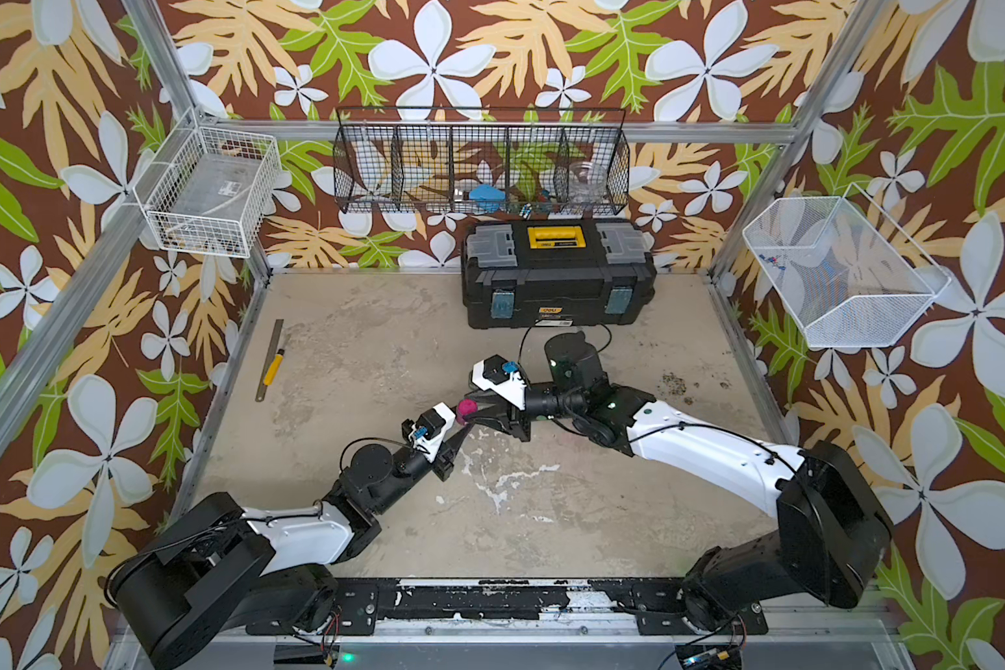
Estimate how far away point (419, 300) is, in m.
1.173
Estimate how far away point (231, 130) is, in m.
0.928
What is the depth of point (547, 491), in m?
0.881
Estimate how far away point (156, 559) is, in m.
0.452
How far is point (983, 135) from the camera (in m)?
0.611
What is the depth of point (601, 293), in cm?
101.2
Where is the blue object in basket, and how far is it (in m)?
(490, 198), 0.959 m
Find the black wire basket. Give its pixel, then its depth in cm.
(454, 161), 98.6 cm
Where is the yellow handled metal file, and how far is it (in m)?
(276, 356), 1.055 m
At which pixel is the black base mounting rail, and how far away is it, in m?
(657, 606), 0.757 m
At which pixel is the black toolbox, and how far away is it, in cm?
(515, 272), 98.6 cm
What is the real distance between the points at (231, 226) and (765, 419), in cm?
110.1
